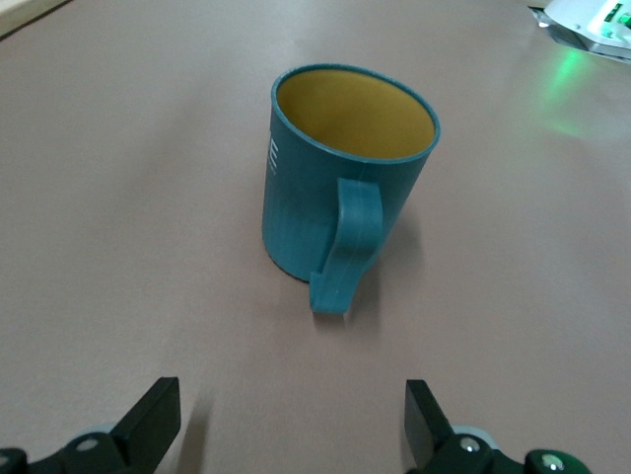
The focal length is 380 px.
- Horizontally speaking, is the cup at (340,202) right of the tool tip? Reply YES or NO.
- YES
